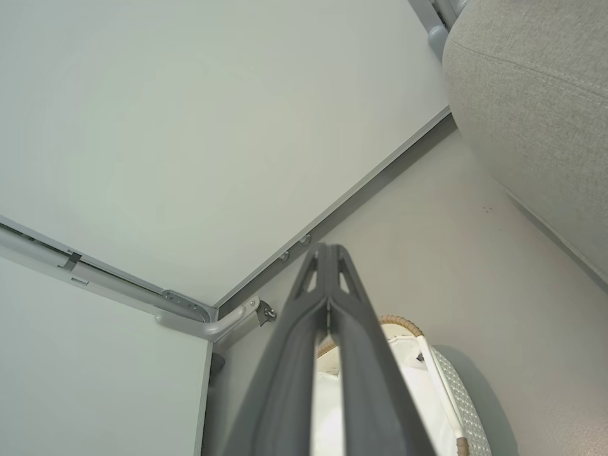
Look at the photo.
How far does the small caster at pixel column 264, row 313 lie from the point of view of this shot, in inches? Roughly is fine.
Depth: 34in.
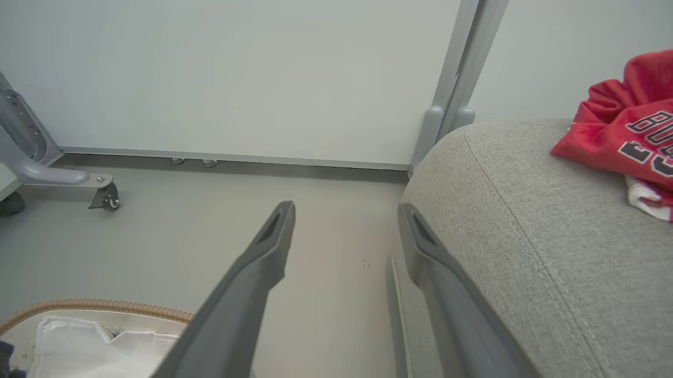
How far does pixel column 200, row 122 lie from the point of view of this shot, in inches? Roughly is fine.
Depth: 23in.
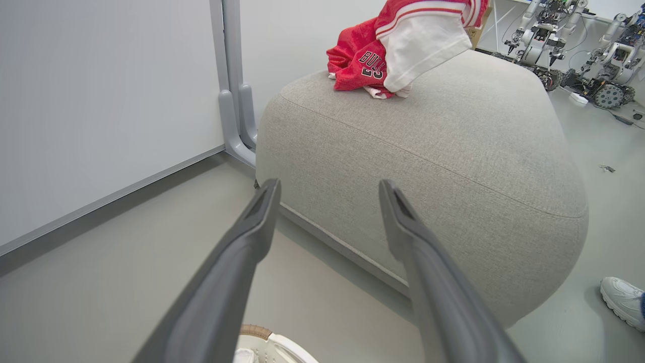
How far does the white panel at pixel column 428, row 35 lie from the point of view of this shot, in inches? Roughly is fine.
Depth: 13in.
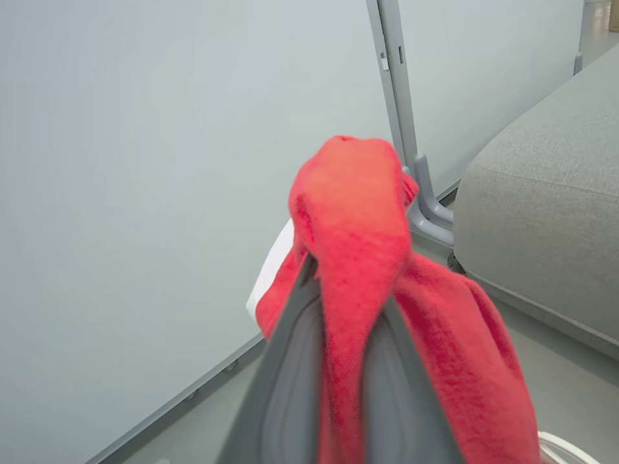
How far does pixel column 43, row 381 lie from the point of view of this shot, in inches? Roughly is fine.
Depth: 20in.
